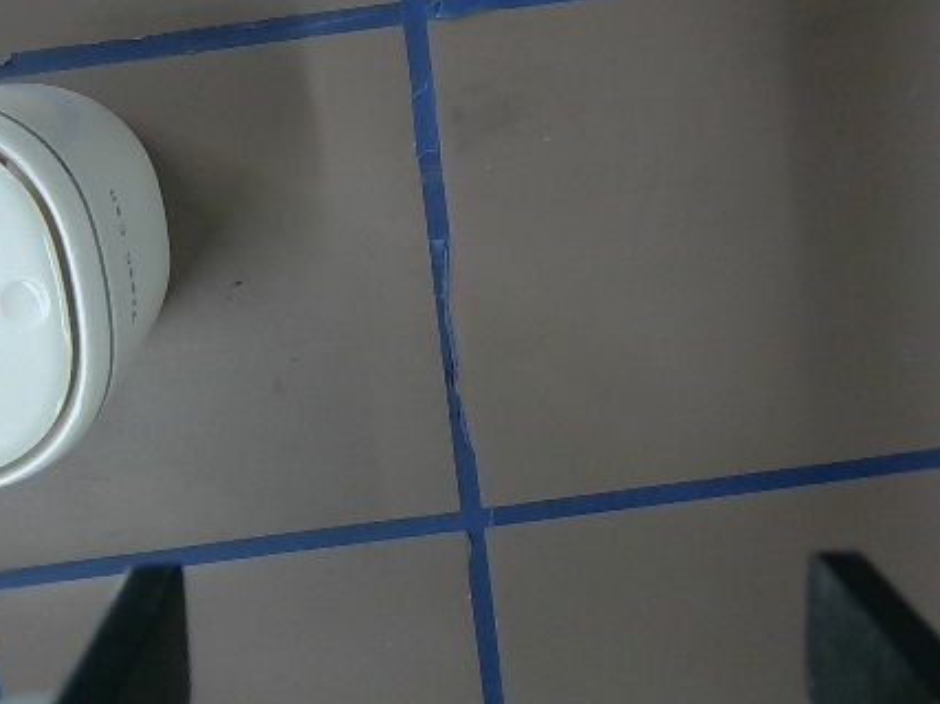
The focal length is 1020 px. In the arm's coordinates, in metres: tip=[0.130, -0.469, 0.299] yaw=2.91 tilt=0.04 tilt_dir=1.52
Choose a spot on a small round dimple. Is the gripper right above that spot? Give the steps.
Small round dimple: at (25, 304)
Spot straight below the gripper: (438, 253)
Gap right in the image ≈ -0.133 m
Gap up in the image ≈ 0.010 m, after correcting for the viewing angle (in raw pixels, the point is below the landing spot)
Image right, in the arm's axes = (cos(yaw), sin(yaw)) = (cos(2.91), sin(2.91)) = (-0.973, 0.230)
Image up, in the arm's axes = (-sin(yaw), cos(yaw)) = (-0.230, -0.973)
Move = gap right · image right + gap up · image up = -0.133 · (-0.973, 0.230) + 0.010 · (-0.230, -0.973) = (0.127, -0.040) m
New position = tip + move = (0.130, -0.469) + (0.127, -0.040) = (0.257, -0.509) m
Length of the move = √(0.127² + (-0.040)²) = 0.133 m
Lined up (within 0.02 m)? 0.133 ≥ 0.02, so no
